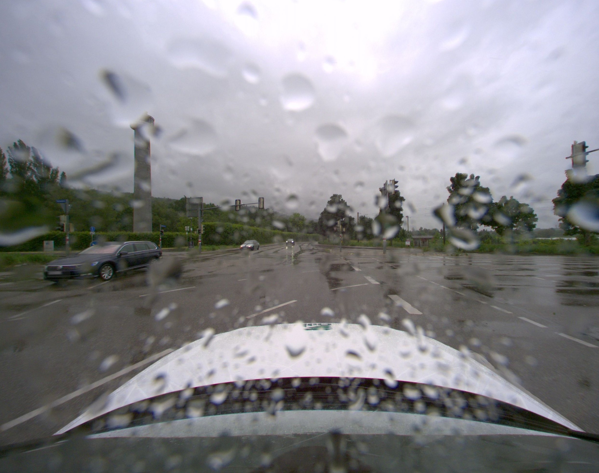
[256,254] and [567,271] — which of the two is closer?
[567,271]

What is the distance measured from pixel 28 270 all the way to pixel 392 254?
26.3 m

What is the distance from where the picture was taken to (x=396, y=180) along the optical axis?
18243mm

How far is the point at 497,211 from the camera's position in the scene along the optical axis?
26127 mm

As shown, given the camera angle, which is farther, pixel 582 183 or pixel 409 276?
pixel 582 183

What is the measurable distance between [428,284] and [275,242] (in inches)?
2617

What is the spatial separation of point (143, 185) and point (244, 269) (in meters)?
81.5

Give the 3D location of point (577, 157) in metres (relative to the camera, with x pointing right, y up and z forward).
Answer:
(14.67, 4.14, 11.73)

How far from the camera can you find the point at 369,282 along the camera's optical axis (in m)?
7.71

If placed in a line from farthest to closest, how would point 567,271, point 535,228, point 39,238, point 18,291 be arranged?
point 535,228
point 39,238
point 567,271
point 18,291

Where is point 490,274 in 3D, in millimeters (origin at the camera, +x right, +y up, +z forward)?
(7494, -1472, 8944)

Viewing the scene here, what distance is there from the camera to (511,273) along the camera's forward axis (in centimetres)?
897

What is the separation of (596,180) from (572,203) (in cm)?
293

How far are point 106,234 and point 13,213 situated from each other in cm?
6831

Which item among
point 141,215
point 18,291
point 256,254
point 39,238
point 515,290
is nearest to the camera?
point 515,290

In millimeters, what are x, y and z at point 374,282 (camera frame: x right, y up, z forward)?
(2526, -1510, 7780)

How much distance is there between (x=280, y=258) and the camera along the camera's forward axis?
16926mm

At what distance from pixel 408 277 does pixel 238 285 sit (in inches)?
238

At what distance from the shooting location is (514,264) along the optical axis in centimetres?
1212

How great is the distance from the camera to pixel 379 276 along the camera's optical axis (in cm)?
907

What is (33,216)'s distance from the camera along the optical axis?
75640 mm

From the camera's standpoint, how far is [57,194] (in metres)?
82.2

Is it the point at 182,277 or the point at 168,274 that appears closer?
the point at 182,277
